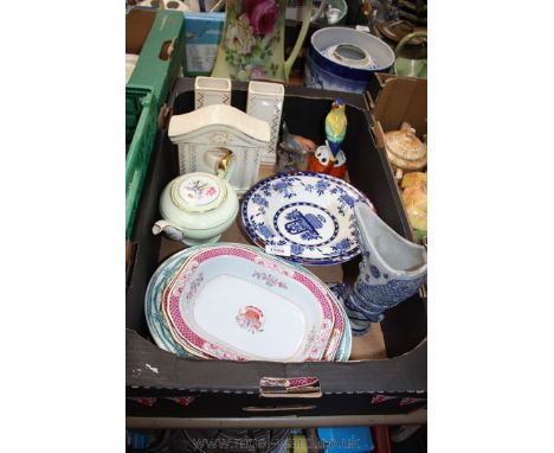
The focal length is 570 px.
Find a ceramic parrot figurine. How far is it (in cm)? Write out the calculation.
Location: (333, 144)
Opposite edges: (327, 173), (340, 100)
Size in pixels = sqrt((340 - 327)**2 + (173 - 100)**2) = 74 px
Actual size ~ 15.0 cm
Depth = focal length * actual size / size in pixels = 570 * 15.0 / 74 = 115.5 cm
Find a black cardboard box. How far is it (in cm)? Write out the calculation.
Location: (242, 380)
Opposite edges: (249, 418), (322, 90)
Size in pixels = sqrt((322 - 249)**2 + (418 - 90)**2) = 336 px
Actual size ~ 46.2 cm
Depth = focal length * actual size / size in pixels = 570 * 46.2 / 336 = 78.4 cm
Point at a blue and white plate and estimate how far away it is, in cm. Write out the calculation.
Location: (303, 217)
Opposite edges: (242, 206), (354, 225)
Size in pixels = sqrt((354 - 242)**2 + (225 - 206)**2) = 114 px
Actual size ~ 21.2 cm
Depth = focal length * actual size / size in pixels = 570 * 21.2 / 114 = 106.0 cm
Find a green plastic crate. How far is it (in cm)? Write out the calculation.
Location: (137, 146)
Opposite edges: (129, 237), (143, 87)
Size in pixels = sqrt((143 - 129)**2 + (237 - 87)**2) = 151 px
Actual size ~ 25.0 cm
Depth = focal length * actual size / size in pixels = 570 * 25.0 / 151 = 94.4 cm
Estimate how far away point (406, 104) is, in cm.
121.2
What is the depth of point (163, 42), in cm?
119.4
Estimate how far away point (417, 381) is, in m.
0.762
